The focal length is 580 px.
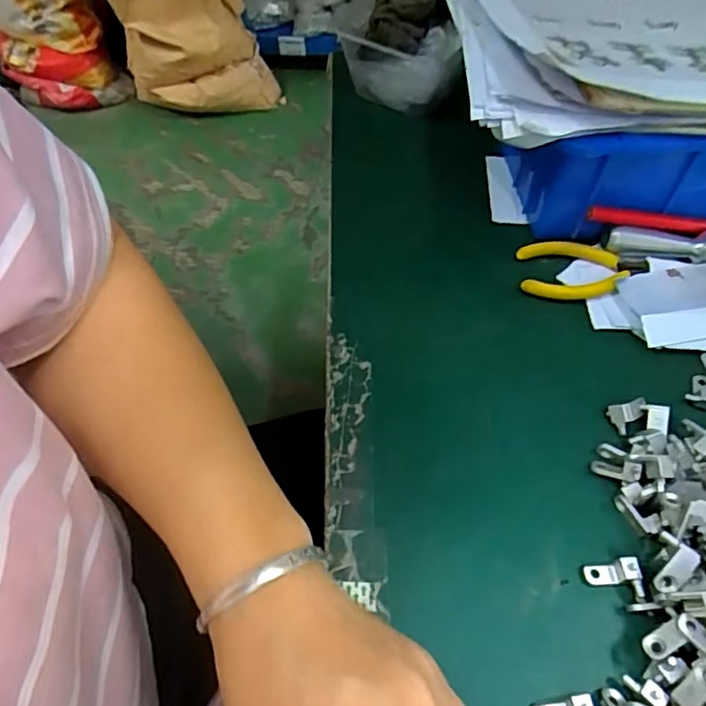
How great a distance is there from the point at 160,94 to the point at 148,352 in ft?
5.867

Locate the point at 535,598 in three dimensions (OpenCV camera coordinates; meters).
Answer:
(0.084, 0.114, 0.273)

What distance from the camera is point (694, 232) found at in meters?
0.384

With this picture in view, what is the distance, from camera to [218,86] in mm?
1733

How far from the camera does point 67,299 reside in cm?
22.1

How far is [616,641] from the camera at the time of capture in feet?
0.860

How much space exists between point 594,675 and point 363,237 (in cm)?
28.6

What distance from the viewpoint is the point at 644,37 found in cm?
36.0

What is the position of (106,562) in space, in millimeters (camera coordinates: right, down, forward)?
(-107, 91, 251)

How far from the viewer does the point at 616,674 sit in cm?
25.4

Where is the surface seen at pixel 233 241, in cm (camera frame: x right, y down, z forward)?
(-31.2, -29.1, 148.9)

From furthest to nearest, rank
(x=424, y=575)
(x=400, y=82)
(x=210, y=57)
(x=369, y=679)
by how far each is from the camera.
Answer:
1. (x=210, y=57)
2. (x=400, y=82)
3. (x=424, y=575)
4. (x=369, y=679)

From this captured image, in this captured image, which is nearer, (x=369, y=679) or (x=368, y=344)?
(x=369, y=679)

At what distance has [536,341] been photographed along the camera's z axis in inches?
13.99

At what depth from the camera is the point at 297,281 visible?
52.45 inches

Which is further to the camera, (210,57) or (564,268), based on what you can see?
(210,57)

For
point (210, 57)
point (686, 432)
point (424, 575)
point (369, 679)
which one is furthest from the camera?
point (210, 57)

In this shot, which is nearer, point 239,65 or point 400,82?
point 400,82

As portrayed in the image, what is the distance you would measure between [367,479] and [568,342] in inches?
6.05

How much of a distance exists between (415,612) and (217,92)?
1.785 m

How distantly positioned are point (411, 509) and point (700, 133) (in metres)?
0.266

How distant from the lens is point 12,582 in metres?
0.185

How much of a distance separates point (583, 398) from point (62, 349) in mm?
271
